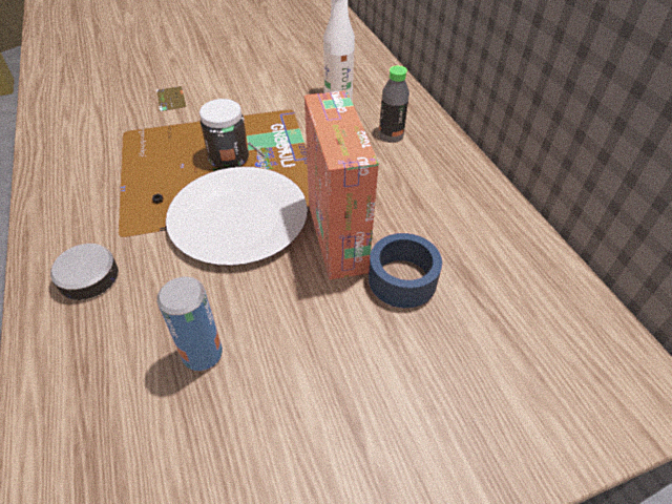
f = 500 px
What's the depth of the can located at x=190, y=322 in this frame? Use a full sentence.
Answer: The depth at the can located at x=190, y=322 is 567 millimetres.
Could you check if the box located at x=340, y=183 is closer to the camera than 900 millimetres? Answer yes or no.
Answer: Yes.
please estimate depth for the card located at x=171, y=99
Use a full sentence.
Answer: From the lens, the card located at x=171, y=99 is about 1069 millimetres away.
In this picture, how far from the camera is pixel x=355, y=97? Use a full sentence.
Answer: The distance from the camera to pixel x=355, y=97 is 1082 millimetres.
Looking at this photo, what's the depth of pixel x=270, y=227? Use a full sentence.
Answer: The range from the camera to pixel x=270, y=227 is 815 millimetres.
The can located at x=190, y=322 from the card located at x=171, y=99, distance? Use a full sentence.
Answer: Measured in 3D, the distance from the can located at x=190, y=322 to the card located at x=171, y=99 is 670 millimetres.
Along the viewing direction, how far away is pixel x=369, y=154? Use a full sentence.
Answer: By my estimate, pixel x=369, y=154 is 612 millimetres from the camera.
